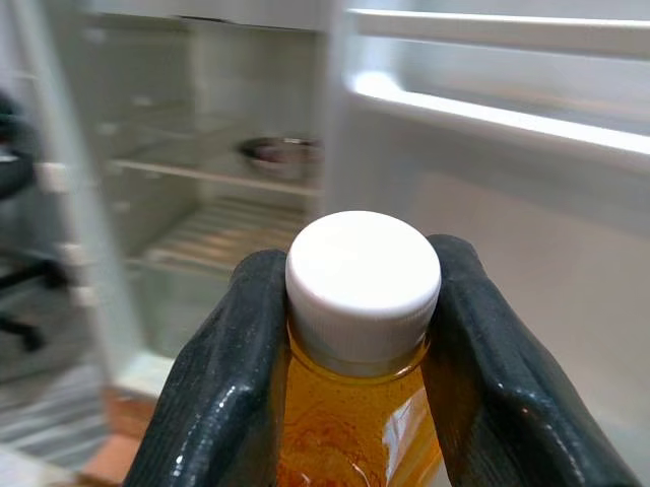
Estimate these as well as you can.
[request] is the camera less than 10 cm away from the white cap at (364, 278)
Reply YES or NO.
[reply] YES
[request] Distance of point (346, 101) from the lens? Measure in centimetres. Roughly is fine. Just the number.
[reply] 29
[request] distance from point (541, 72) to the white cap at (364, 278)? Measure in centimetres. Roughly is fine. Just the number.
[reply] 21
